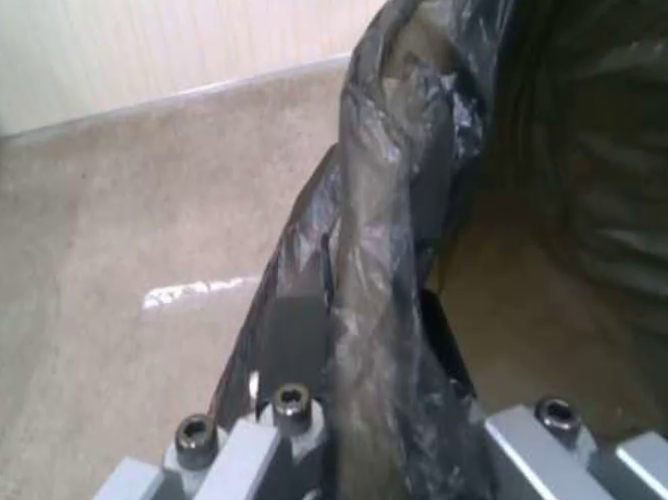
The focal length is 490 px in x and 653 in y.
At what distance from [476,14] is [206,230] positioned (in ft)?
2.261

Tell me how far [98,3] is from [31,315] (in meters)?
0.472

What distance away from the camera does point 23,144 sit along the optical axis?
3.225ft

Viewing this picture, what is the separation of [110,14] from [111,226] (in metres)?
0.334

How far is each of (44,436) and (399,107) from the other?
61.3 cm

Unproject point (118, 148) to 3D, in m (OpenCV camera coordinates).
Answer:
(-0.422, -0.149, 0.950)

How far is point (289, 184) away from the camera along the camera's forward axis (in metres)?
0.831

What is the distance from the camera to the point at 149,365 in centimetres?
62.5

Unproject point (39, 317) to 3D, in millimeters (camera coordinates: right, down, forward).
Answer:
(-429, 74, 693)

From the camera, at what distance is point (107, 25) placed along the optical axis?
935 mm

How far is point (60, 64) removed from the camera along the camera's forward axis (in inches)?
37.52

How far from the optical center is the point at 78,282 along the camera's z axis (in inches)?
28.83

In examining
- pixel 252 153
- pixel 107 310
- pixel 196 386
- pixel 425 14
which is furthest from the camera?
pixel 252 153

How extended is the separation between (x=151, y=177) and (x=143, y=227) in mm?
114

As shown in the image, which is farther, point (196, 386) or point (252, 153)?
point (252, 153)

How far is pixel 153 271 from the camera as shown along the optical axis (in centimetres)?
73.5

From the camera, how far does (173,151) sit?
3.050ft

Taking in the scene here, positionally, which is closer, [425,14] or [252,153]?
[425,14]

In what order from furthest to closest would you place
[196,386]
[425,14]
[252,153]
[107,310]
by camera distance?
[252,153] > [107,310] > [196,386] > [425,14]

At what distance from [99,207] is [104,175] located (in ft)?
0.243

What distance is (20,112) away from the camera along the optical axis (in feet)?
3.222

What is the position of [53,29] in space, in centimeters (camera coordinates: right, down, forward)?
(-53.4, -31.6, 91.7)

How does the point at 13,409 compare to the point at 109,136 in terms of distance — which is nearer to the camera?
the point at 13,409
